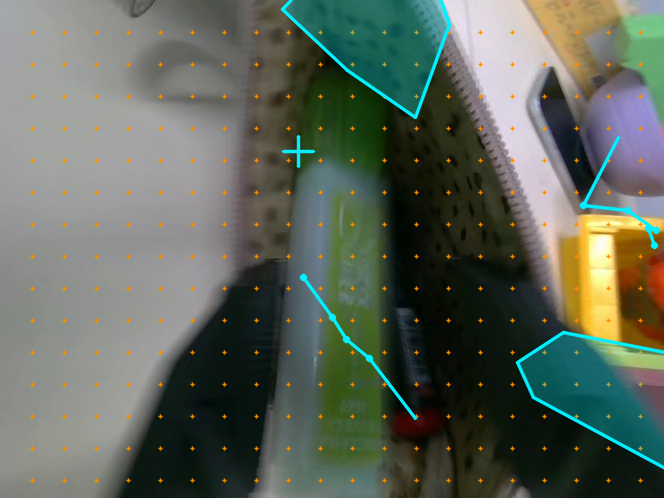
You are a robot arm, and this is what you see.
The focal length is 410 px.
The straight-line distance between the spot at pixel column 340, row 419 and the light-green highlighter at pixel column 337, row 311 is 1.0 inches.
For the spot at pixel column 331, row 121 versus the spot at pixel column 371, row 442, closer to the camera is the spot at pixel column 371, row 442.
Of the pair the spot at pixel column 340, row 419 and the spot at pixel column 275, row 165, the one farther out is the spot at pixel column 275, row 165.
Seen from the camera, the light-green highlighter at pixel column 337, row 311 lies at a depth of 4.2 inches.
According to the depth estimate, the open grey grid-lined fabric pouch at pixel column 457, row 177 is 4.3 inches from the camera.
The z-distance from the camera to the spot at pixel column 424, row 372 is 4.5 inches.
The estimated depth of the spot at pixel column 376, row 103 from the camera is 4.9 inches.
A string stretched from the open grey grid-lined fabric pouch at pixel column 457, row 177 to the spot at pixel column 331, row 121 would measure 1.6 inches.
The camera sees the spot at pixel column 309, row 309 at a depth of 4.1 inches.
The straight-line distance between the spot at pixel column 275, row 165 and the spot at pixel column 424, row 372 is 2.9 inches.
